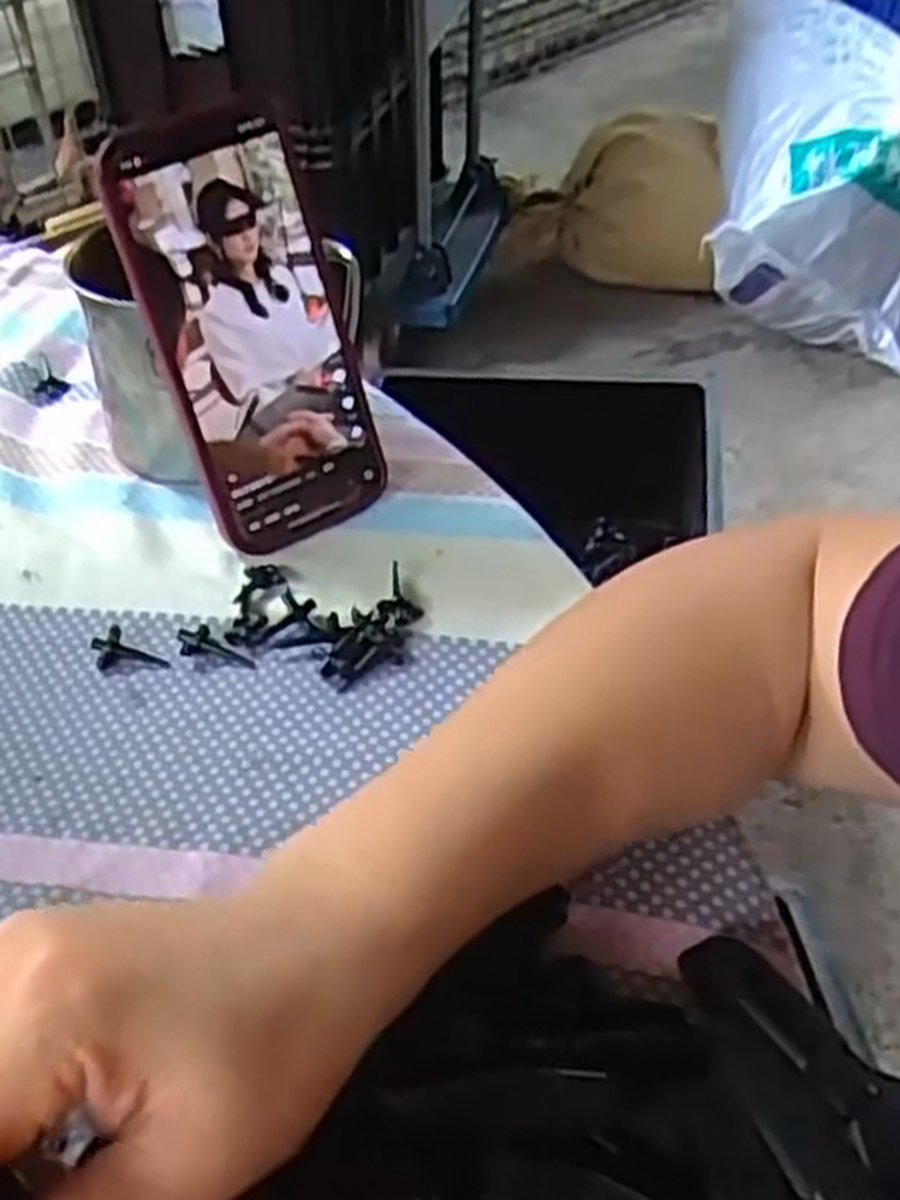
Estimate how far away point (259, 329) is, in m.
0.428
